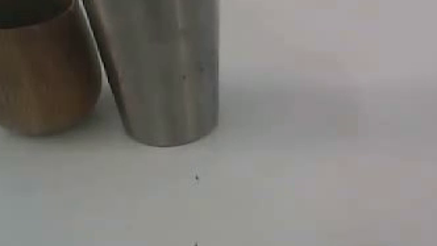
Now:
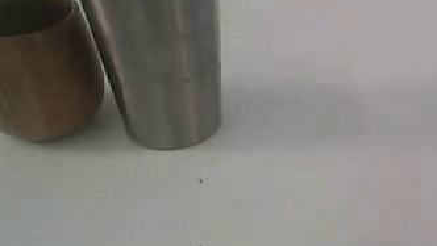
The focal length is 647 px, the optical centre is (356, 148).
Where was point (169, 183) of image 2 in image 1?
[165, 180]
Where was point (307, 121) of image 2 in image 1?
[305, 121]
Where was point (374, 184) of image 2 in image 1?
[371, 185]
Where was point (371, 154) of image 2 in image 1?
[369, 155]
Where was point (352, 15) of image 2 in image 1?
[351, 15]
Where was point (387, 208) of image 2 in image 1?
[384, 209]
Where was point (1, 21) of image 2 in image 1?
[0, 14]
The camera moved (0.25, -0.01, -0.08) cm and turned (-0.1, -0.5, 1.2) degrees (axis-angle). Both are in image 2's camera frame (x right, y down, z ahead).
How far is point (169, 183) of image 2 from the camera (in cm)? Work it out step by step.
In image 1: (165, 180)
Lens distortion: small
Without the rotation = (165, 180) rotated by (0.1, 0.5, -1.2) degrees = (172, 183)
Shift in x = 172 − 169 = 3 px, too small to triangulate
Estimated depth ≈ 39.1 cm
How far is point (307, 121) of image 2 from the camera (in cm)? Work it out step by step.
In image 1: (305, 121)
Lens distortion: small
Without the rotation = (305, 121) rotated by (0.1, 0.5, -1.2) degrees = (310, 121)
Shift in x = 310 − 307 = 3 px, too small to triangulate
Estimated depth ≈ 45.5 cm
